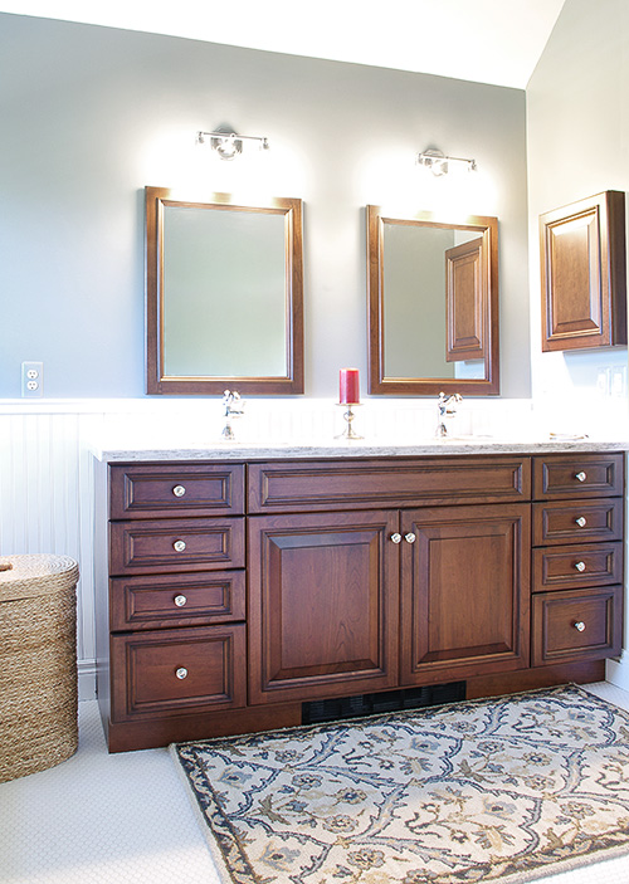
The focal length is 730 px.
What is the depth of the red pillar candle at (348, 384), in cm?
267.6
